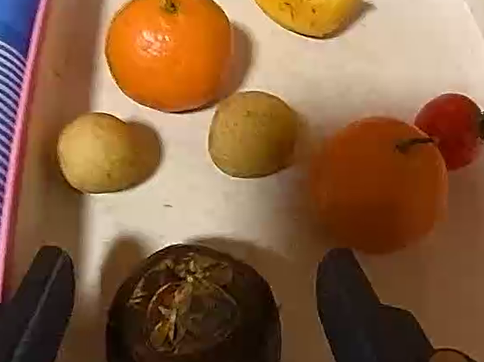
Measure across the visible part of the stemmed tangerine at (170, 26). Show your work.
True size ≈ 3.9 cm
Edges: (109, 21), (233, 32)
Size in pixels = √((233 − 109)² + (32 − 21)²) = 124 px
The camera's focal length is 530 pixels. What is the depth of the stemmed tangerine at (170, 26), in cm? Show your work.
Depth = focal length × true size ÷ size in pixels = 530 × 3.9 ÷ 124 = 16.7 cm
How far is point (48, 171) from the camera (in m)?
0.149
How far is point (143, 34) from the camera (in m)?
0.156
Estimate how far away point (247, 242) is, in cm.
15.2
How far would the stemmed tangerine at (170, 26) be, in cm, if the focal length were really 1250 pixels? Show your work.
Depth = focal length × true size ÷ size in pixels = 1250 × 3.9 ÷ 124 = 39.3 cm
